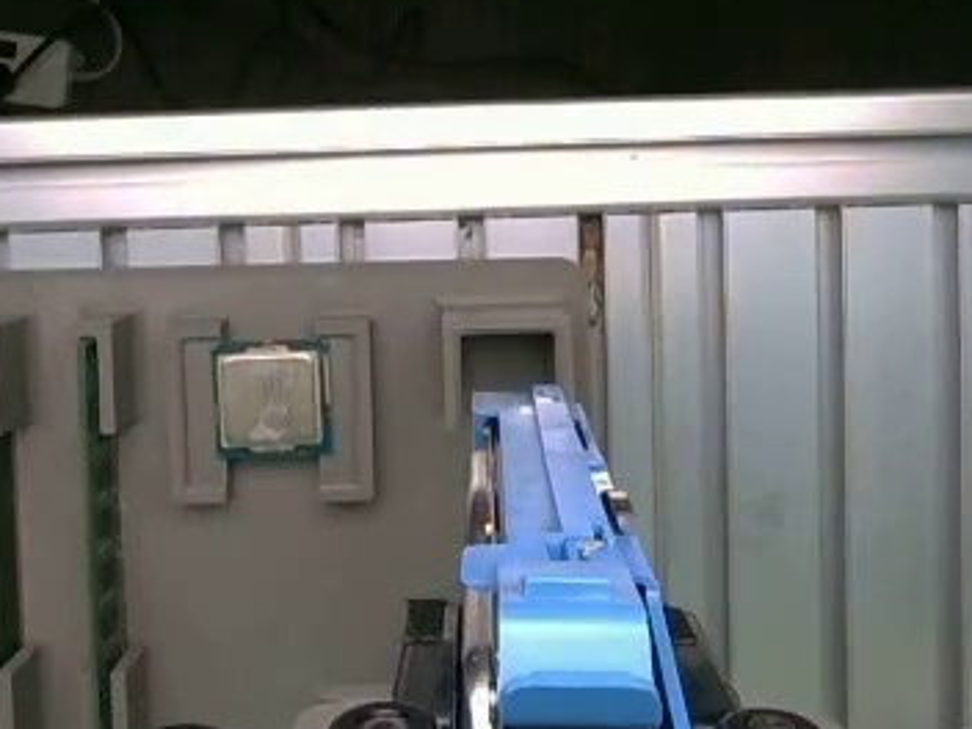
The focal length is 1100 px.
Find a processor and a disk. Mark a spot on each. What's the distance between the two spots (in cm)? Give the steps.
Processor: at (269, 399), depth ≈ 34.6 cm
Disk: at (537, 492), depth ≈ 17.2 cm
Offset in the image plane ≈ 7.6 cm
Depth offset = 34.6 - 17.2 = 17.4 cm
Distance = sqrt(offset in the image plane^2 + depth offset^2) = sqrt(7.6^2 + 17.4^2) = 19.0 cm
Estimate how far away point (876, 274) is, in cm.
36.7
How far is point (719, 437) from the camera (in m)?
0.369
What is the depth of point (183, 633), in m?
0.362
